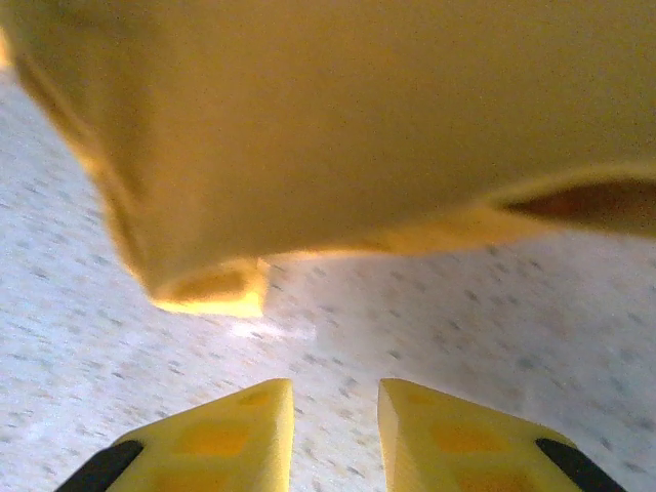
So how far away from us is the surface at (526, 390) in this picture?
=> 3.7 inches from the camera.
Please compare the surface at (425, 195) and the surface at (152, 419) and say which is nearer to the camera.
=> That would be the surface at (425, 195).
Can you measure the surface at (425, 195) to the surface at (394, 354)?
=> Estimated: 1.7 inches.
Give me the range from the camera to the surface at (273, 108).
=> Roughly 3.4 inches from the viewpoint.
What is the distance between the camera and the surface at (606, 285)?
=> Estimated at 3.2 inches.
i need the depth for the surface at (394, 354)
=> 4.0 inches, roughly.
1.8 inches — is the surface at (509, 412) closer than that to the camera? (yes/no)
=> No
